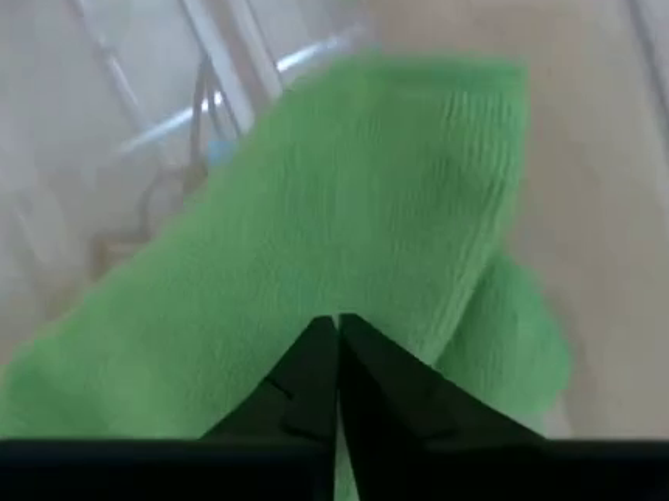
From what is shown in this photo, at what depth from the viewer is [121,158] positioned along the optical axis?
5.87 inches

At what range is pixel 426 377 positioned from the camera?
0.076 m

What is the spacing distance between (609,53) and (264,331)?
0.151 m

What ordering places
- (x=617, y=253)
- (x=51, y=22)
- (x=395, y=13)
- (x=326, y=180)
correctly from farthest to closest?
(x=617, y=253)
(x=395, y=13)
(x=51, y=22)
(x=326, y=180)

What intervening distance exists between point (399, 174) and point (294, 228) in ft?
0.087

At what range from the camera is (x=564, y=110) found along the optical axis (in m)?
0.178

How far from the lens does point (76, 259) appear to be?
150 millimetres

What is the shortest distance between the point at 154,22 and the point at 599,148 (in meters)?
0.153

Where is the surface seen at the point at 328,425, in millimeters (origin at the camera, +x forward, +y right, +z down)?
(62, -1, 22)

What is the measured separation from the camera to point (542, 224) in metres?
0.181

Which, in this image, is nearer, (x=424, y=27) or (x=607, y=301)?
(x=424, y=27)

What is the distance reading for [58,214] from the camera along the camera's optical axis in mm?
147

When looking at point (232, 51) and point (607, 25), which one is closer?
point (232, 51)

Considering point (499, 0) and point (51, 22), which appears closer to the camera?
point (51, 22)

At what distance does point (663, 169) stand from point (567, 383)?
0.272ft

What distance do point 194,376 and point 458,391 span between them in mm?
68

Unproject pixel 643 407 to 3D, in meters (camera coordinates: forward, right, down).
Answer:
(0.199, 0.114, 0.059)

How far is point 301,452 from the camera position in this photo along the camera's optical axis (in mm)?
35

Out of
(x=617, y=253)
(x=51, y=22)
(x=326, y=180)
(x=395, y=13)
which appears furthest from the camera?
(x=617, y=253)

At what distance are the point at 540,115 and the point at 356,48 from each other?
2.63 inches

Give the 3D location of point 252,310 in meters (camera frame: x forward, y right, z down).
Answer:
(0.116, -0.019, 0.014)

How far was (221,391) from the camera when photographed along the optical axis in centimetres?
11.5

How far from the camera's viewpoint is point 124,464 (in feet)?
0.110
